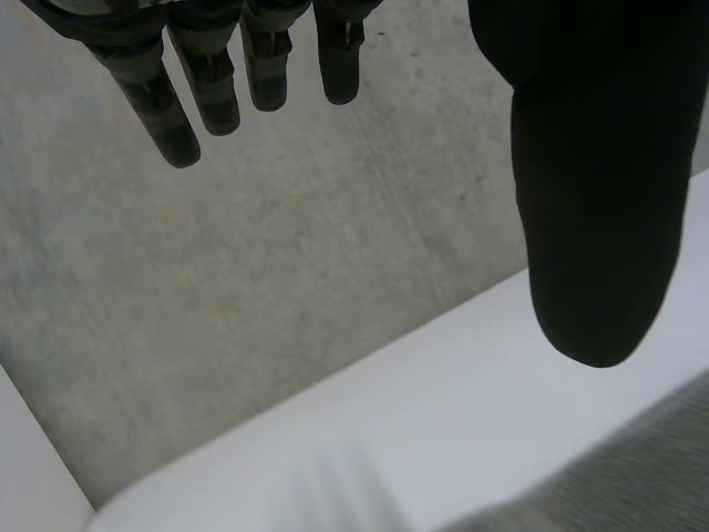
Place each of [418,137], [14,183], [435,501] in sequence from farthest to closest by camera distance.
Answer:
1. [418,137]
2. [14,183]
3. [435,501]

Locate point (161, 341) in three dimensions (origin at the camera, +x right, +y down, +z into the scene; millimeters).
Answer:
(-263, 98, 587)

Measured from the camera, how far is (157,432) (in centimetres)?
59.4

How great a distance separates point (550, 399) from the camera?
426 millimetres

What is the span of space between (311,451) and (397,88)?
0.514m

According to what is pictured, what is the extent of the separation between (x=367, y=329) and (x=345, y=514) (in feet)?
0.973

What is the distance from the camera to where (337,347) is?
0.649 metres

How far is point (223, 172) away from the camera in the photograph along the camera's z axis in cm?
59.3

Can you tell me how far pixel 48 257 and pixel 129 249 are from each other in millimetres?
95

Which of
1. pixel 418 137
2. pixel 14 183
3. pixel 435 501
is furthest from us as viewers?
pixel 418 137

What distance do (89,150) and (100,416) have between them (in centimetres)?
34.9

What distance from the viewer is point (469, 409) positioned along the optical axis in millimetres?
463

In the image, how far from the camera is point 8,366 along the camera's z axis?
1.779ft

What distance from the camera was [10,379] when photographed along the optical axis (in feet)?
1.734

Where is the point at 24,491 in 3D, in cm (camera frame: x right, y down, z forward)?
(-35.8, 24.1, 46.8)

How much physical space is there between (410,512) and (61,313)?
0.488m

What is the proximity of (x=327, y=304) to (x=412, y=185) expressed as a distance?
22.1cm

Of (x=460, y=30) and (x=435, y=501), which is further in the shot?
(x=460, y=30)

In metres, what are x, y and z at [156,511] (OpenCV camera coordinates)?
(-0.231, 0.281, 0.501)

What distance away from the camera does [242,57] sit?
22.95 inches

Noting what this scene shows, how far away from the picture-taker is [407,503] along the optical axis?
0.382m

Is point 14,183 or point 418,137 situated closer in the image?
point 14,183
